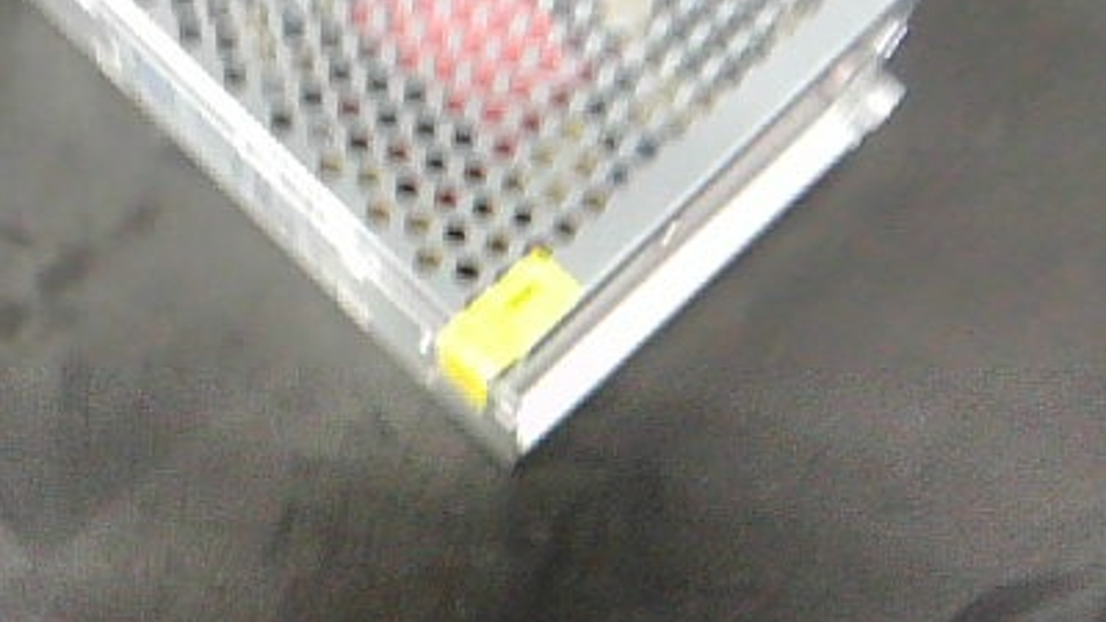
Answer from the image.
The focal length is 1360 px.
**Question:** Can u tell how long the yellow sticker @ (493, 333) is
(Unit: millimetres) A rough figure will do. Leave out the unit.
**Answer:** 24

**Question:** I'm about to grab the yellow sticker @ (493, 333). How wide is it (millimetres)? A rough figure will do. Leave out the unit.
**Answer:** 12

**Question:** Can you tell how far the yellow sticker @ (493, 333) is from the camera (millimetres)? A rough figure will do. Leave out the unit.
**Answer:** 199

